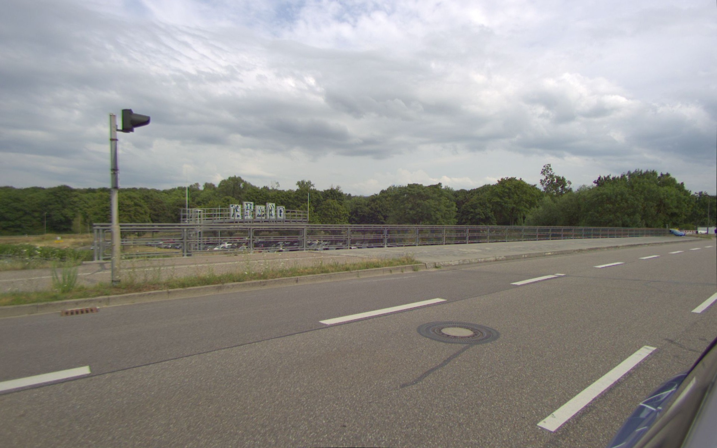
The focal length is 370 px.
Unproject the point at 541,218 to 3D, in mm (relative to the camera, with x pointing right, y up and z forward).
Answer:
(33314, 286, 65755)

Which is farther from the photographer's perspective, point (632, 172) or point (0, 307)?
point (632, 172)

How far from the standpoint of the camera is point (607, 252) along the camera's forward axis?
63.3 feet

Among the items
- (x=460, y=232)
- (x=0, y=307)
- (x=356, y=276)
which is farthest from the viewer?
(x=460, y=232)

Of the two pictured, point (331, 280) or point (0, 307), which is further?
point (331, 280)

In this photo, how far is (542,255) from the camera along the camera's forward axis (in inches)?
673

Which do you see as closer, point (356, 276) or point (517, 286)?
point (517, 286)

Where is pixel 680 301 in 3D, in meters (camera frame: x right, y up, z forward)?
(6.40, -1.53, 7.25)

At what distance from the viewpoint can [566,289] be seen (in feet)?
27.7

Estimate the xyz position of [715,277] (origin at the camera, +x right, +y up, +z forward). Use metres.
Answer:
(10.19, -1.57, 10.46)

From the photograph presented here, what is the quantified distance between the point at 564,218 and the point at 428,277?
6187cm

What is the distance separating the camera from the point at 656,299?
7432mm

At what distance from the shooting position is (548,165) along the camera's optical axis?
2863 inches

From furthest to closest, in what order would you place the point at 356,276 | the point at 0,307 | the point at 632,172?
1. the point at 632,172
2. the point at 356,276
3. the point at 0,307

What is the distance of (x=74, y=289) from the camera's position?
6.95m

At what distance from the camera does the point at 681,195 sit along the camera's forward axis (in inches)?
1900

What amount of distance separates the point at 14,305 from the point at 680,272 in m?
16.5

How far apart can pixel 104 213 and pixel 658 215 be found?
98.8 m

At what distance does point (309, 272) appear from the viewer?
9812mm

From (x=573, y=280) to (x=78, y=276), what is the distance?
37.9 feet

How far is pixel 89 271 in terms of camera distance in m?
8.96

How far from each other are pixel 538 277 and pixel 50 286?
1129 centimetres

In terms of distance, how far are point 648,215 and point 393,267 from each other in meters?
53.4
